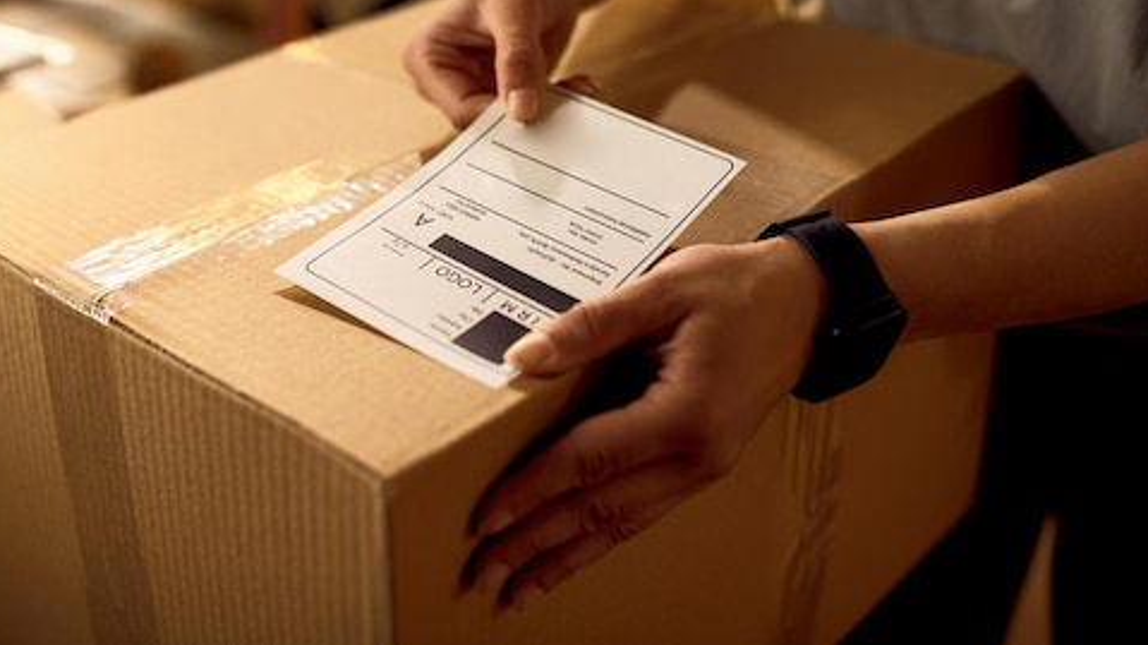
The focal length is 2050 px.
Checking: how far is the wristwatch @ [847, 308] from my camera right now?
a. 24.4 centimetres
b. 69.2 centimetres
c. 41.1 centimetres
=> b. 69.2 centimetres
